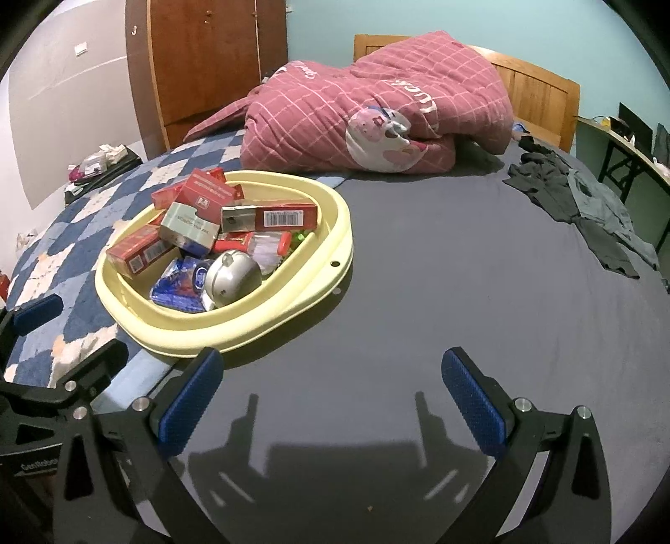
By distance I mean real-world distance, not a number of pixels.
d(the spot at pixel (396, 374), the spot at pixel (215, 83)) ... 171 centimeters
d(the spot at pixel (411, 258), the spot at pixel (181, 101)) ... 154 centimeters
the spot at pixel (396, 374) camera distance ... 17 centimeters
3D distance between the spot at pixel (404, 72) and the spot at pixel (285, 338) ... 53 centimeters
